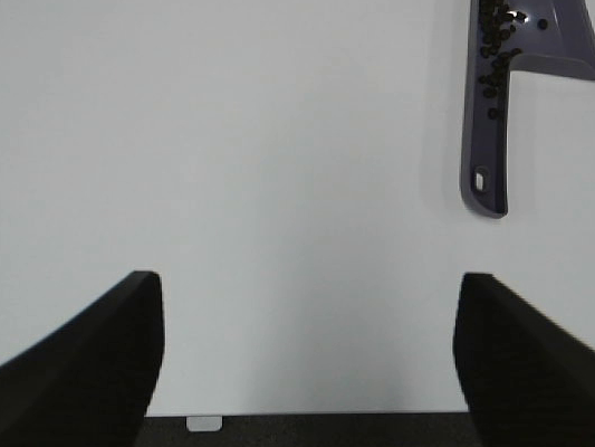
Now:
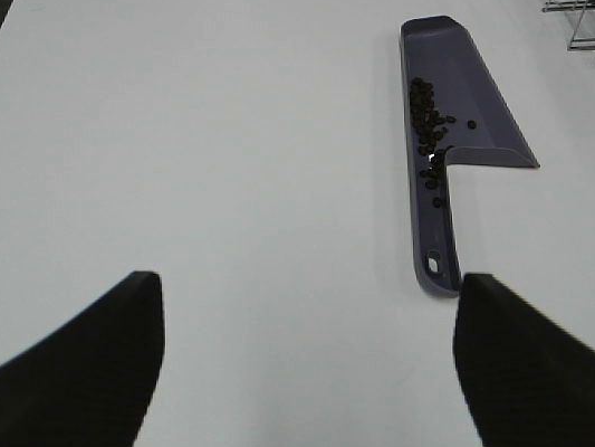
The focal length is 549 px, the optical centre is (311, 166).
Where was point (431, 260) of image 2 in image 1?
[478, 176]
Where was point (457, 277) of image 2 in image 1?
[502, 199]
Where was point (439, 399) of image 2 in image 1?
hidden
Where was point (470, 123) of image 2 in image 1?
[541, 22]
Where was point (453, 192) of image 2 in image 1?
[512, 102]
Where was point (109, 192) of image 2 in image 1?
[155, 74]
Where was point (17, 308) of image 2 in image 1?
[71, 188]
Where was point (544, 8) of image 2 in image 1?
out of view
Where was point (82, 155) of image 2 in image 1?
[125, 29]
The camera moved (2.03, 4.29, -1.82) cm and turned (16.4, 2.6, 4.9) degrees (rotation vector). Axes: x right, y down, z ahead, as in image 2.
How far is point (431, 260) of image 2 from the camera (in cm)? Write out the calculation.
In image 1: (478, 176)
Lens distortion: small
Without the rotation = (478, 176) rotated by (-16.4, -2.6, -4.9) degrees = (465, 323)
Disparity in y = 323 - 260 = 63 px
Pixels from centre = 323 - 166 = 157 px
Depth = (focal length × move down - pixels from centre × move ahead) / disparity = (549 × 4.29 - 157 × (-1.82)) / 63 = (2355.21 - (-285.74)) / 63 = 2640.95 / 63 = 41.9 cm
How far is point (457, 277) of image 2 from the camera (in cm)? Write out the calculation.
In image 1: (502, 199)
Lens distortion: small
Without the rotation = (502, 199) rotated by (-16.4, -2.6, -4.9) degrees = (493, 345)
Disparity in y = 345 - 277 = 68 px
Pixels from centre = 345 - 166 = 179 px
Depth = (focal length × move down - pixels from centre × move ahead) / disparity = (549 × 4.29 - 179 × (-1.82)) / 68 = (2355.21 - (-325.78)) / 68 = 2680.99 / 68 = 39.4 cm
